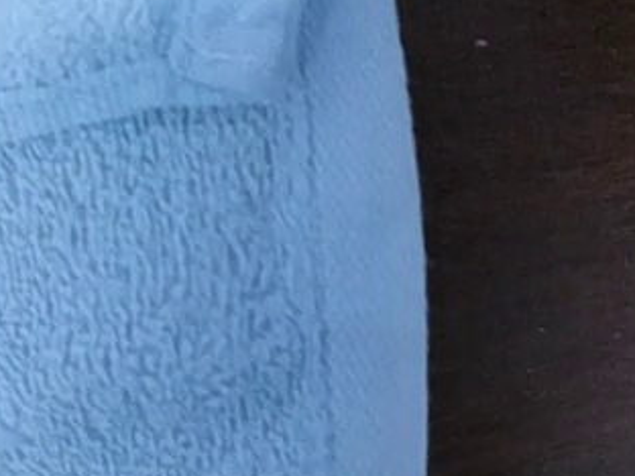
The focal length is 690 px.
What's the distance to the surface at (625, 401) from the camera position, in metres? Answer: 0.101 metres
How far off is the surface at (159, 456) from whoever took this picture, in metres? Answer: 0.090 metres
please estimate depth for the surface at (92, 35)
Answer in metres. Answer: 0.087 metres
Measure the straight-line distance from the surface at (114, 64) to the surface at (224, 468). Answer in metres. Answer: 0.057 metres
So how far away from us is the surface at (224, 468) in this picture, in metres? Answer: 0.091 metres
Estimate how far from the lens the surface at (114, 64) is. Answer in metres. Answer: 0.088 metres
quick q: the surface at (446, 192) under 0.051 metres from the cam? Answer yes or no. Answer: No
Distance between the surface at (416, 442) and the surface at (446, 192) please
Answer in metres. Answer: 0.036 metres
